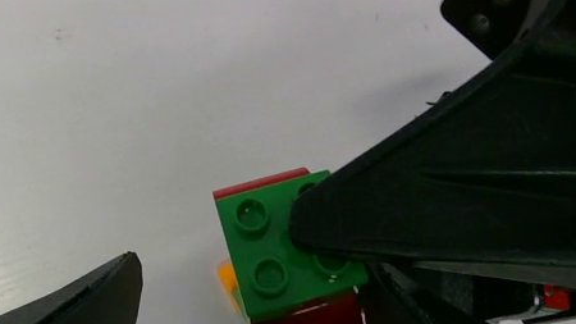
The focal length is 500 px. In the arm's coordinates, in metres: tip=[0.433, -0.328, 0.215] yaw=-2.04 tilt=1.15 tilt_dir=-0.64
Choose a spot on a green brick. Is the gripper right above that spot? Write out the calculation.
Green brick: pixel (280, 278)
Going straight down, the gripper lands at: (249, 264)
Gap right in the picture ≈ -0.002 m
Gap up in the picture ≈ -0.007 m
Picture right, in the arm's axes = (cos(yaw), sin(yaw)) = (cos(-2.04), sin(-2.04)) = (-0.452, -0.892)
Picture up, in the arm's axes = (-sin(yaw), cos(yaw)) = (0.892, -0.452)
Move = gap right × picture right + gap up × picture up = -0.002 × (-0.452, -0.892) + (-0.007) × (0.892, -0.452) = (-0.005, 0.005) m
New position = tip + move = (0.433, -0.328) + (-0.005, 0.005) = (0.428, -0.323) m
Distance to move = √((-0.005)² + 0.005²) = 0.007 m
Lined up (within 0.02 m)? 0.007 < 0.02, so yes
